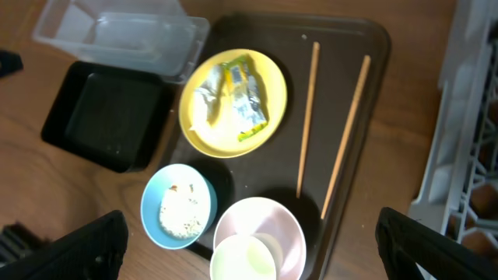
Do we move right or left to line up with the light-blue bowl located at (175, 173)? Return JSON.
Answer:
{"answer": "left"}
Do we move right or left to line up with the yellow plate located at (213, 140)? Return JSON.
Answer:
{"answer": "left"}
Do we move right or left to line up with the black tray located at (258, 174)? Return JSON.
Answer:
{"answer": "right"}
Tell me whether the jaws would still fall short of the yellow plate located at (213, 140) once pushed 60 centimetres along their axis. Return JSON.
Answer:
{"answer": false}
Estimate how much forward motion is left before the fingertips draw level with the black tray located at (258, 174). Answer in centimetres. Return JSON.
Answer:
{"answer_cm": 25}
